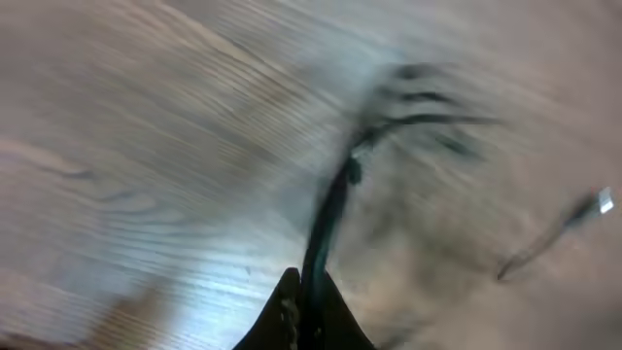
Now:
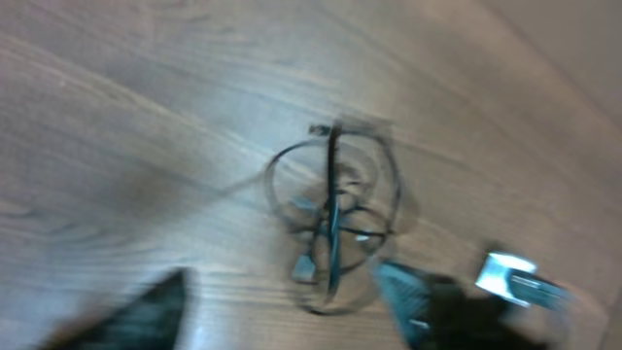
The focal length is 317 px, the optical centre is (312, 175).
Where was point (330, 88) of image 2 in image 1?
[475, 39]
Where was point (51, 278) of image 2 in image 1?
[104, 251]
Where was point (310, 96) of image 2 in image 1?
[443, 49]
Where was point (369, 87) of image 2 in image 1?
[536, 39]
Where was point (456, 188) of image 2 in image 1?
out of view
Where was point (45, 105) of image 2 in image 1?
[101, 40]
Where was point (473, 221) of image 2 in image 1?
out of view
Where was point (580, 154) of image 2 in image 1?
out of view
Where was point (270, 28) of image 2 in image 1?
out of view
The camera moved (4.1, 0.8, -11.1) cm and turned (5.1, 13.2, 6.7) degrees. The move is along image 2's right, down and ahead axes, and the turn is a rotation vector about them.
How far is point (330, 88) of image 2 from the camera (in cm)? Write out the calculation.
Same point in image 1: (475, 39)
Lens distortion: small
Without the rotation = (475, 39) rotated by (-5.1, -13.2, -6.7) degrees = (374, 68)
Disparity in x = 374 − 330 = 44 px
Pixels from centre = 374 − 312 = 62 px
Depth = (focal length × move right − pixels from centre × move ahead) / disparity = (317 × 4.1 − 62 × (-11.1)) / 44 = (1299.7 − (-688.2)) / 44 = 1987.9 / 44 = 45.2 cm
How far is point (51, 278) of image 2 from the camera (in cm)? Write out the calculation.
Same point in image 1: (104, 251)
Lens distortion: small
Without the rotation = (104, 251) rotated by (-5.1, -13.2, -6.7) degrees = (-16, 337)
Disparity in x = -16 − 51 = -67 px
Pixels from centre = -16 − 312 = -328 px
Depth = (focal length × move right − pixels from centre × move ahead) / disparity = (317 × 4.1 − (-328) × (-11.1)) / (-67) = (1299.7 − 3640.8) / (-67) = -2341.1 / (-67) = 34.9 cm
